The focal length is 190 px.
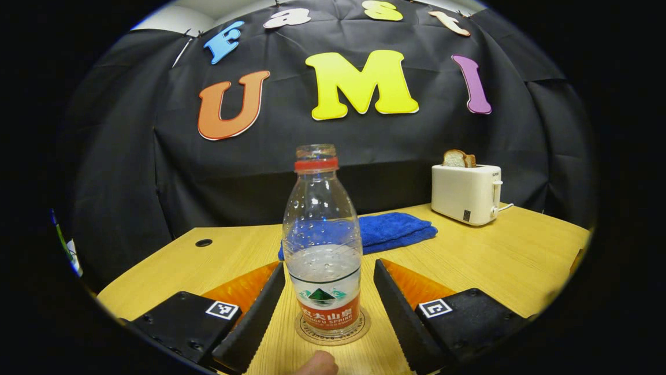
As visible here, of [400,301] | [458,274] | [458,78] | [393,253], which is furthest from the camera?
[458,78]

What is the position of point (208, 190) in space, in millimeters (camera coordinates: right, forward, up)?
(-428, 530, -11)

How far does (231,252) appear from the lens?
0.36 meters

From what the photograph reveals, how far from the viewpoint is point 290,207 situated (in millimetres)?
120

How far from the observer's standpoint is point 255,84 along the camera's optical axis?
487 mm

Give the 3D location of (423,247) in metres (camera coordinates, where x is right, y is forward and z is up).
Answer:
(0.183, 0.324, -0.137)

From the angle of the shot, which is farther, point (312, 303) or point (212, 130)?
point (212, 130)

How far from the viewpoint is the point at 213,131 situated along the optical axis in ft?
1.62

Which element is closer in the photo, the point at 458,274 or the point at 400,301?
the point at 400,301

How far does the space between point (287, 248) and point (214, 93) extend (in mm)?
697

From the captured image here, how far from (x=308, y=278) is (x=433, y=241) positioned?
1.077 ft

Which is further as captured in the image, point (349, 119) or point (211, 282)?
point (349, 119)

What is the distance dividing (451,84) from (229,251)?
91.0 centimetres

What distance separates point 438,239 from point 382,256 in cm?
13.8

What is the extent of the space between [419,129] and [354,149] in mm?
228

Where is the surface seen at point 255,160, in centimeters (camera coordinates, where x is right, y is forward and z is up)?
(-23.5, 51.6, 9.1)

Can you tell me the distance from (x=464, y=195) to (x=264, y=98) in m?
0.65

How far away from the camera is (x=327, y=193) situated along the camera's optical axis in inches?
4.59

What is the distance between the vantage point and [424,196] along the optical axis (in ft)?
1.88

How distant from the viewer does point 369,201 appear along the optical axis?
56.2cm

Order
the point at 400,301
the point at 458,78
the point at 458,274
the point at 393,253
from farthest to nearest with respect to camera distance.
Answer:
the point at 458,78 → the point at 393,253 → the point at 458,274 → the point at 400,301

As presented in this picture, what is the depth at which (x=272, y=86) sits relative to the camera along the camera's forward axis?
1.602 feet

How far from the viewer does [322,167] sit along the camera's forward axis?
117 mm
